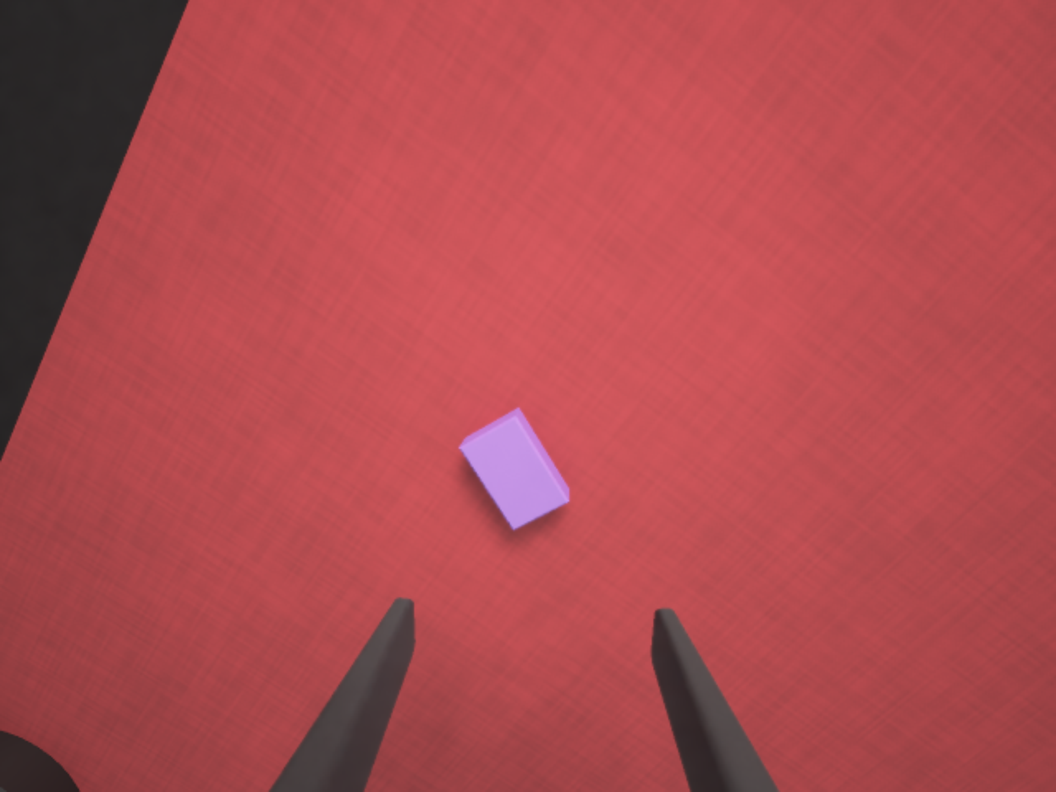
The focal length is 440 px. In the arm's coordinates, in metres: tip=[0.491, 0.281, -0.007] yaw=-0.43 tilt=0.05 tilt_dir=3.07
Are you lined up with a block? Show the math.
Block: at (515, 469)
Spot straight below the gripper: (542, 509)
Error right in the picture ~ -0.009 m
Error up in the picture ~ 0.022 m
Picture right, in the arm's axes = (cos(yaw), sin(yaw)) = (cos(-0.43), sin(-0.43)) = (0.909, -0.417)
Picture up, in the arm's axes = (-sin(yaw), cos(yaw)) = (0.417, 0.909)
Move = error right * picture right + error up * picture up = -0.009 * (0.909, -0.417) + 0.022 * (0.417, 0.909) = (0.001, 0.024) m
Goal = tip + move = (0.491, 0.281) + (0.001, 0.024) = (0.492, 0.305) m
Distance to move = sqrt(0.001**2 + 0.024**2) = 0.024 m
Lined up (within 0.02 m)? 0.024 >= 0.02, so no
